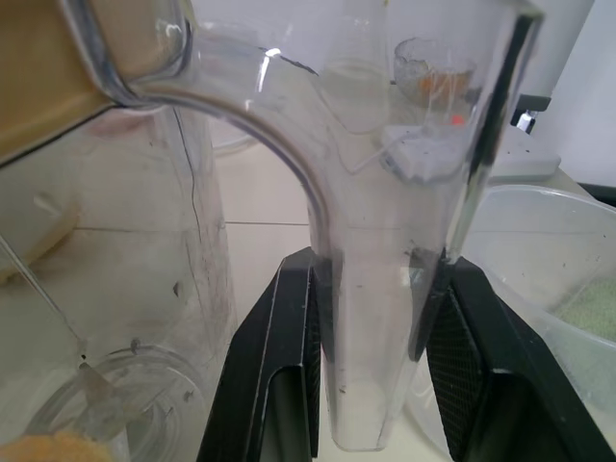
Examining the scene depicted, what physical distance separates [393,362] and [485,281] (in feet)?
0.084

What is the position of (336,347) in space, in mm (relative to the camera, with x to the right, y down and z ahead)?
(7, 24, 79)

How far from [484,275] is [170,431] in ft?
0.416

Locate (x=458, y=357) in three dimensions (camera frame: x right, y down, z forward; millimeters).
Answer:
(26, 21, 65)

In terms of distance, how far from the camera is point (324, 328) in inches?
3.05

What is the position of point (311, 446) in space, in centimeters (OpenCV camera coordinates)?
(0.1, 4.0, 7.1)

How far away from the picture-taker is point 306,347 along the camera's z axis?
0.061m

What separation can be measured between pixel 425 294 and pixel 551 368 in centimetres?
2.2

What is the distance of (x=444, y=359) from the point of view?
71mm

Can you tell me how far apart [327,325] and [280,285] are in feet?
0.043

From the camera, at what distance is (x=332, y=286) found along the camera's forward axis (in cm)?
7.2

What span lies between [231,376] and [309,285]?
22mm

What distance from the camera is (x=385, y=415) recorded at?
0.315 ft

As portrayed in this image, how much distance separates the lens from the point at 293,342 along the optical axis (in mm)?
62

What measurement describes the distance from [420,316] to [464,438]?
0.022m

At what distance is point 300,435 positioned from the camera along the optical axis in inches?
2.59

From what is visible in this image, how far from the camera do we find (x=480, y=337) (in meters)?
0.061

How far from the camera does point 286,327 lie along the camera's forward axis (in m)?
0.064
